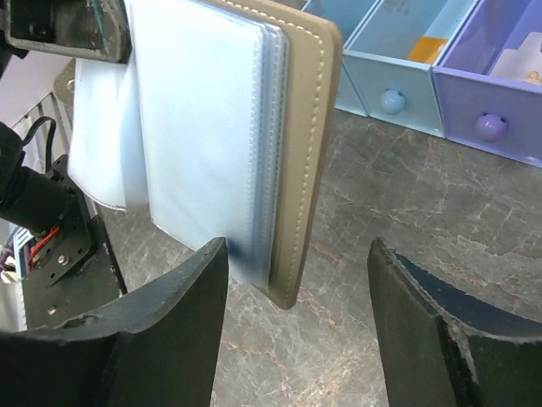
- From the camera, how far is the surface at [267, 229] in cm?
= 13.2
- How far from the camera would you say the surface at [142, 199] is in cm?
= 18.0
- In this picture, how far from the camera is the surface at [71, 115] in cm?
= 63.7
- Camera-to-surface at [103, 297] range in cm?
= 40.9
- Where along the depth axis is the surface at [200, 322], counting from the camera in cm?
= 10.7
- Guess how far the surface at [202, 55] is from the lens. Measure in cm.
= 11.9
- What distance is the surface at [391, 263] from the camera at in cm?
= 11.1
